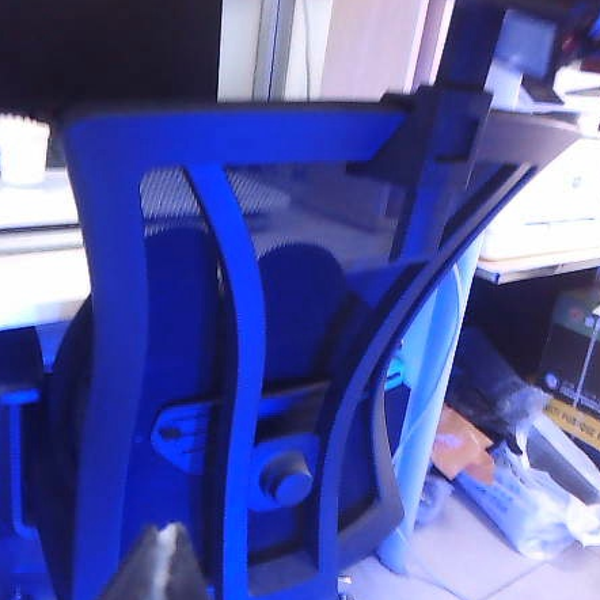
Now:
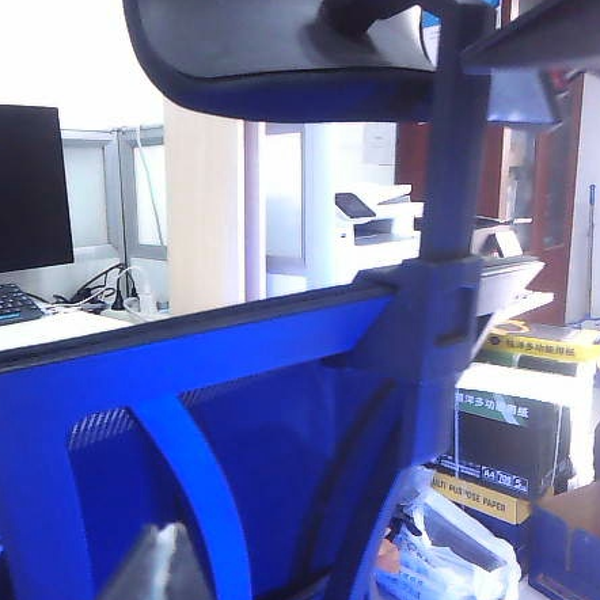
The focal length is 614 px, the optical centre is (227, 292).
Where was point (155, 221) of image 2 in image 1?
[306, 79]
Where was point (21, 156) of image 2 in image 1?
out of view
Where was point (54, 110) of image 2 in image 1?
out of view
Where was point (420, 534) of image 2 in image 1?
[520, 453]
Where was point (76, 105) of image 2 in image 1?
out of view
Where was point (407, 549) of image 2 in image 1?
[503, 464]
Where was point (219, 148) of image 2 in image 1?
[400, 0]
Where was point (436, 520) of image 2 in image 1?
[540, 444]
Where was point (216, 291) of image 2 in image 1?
hidden
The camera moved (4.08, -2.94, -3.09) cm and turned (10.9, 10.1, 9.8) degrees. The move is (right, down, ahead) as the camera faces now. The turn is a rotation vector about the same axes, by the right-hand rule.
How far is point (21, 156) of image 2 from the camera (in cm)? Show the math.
Match in image 1: out of view, so can't triangulate
Depth ≈ 121.9 cm
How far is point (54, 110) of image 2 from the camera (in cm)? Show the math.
Match in image 1: out of view, so can't triangulate
Depth ≈ 124.8 cm
